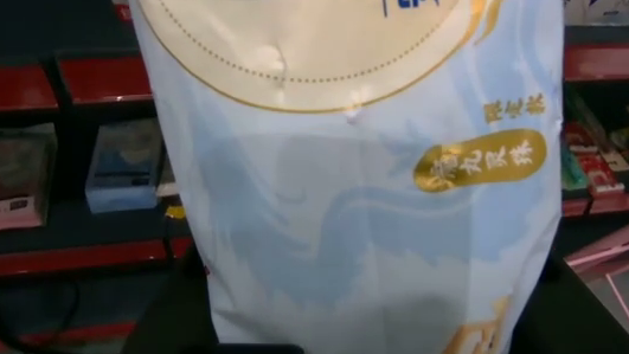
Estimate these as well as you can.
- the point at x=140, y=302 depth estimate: 105.4 cm
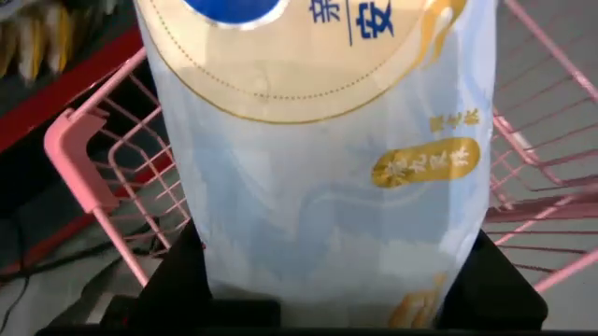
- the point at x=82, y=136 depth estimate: 26.8 cm
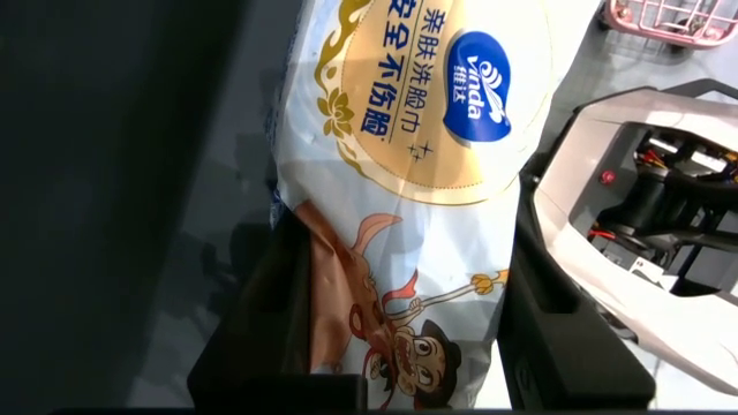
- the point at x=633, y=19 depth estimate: 86.0 cm
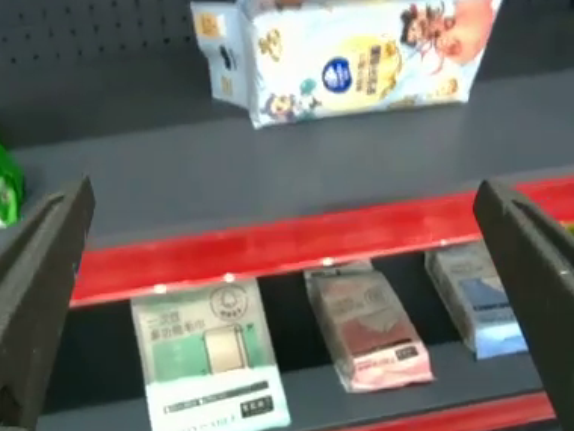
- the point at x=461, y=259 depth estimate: 84.2 cm
